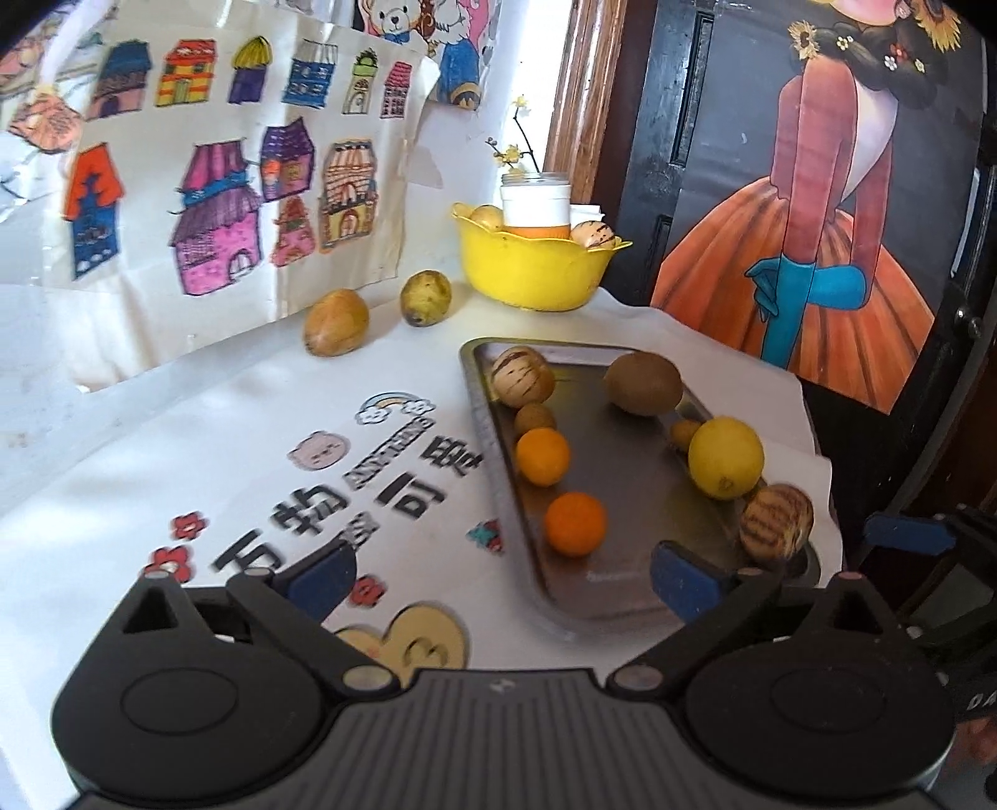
**Taking the camera as the origin, where is the kiwi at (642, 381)? Express it as x, y, z in millimetres along x forward, y left, z up.**
(356, -111, 42)

